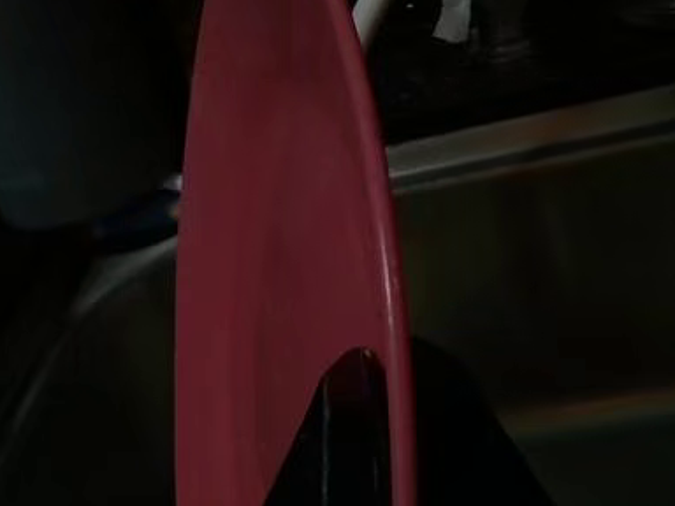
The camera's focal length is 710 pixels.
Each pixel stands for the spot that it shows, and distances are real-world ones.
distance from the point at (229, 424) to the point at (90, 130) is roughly 20 centimetres
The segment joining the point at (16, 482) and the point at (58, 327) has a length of 8 centimetres.
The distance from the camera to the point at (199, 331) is 23 centimetres.
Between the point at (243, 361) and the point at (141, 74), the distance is 22 centimetres.
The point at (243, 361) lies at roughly 21 centimetres from the camera.
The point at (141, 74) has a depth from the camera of 37 centimetres.
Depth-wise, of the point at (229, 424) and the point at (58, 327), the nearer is the point at (229, 424).
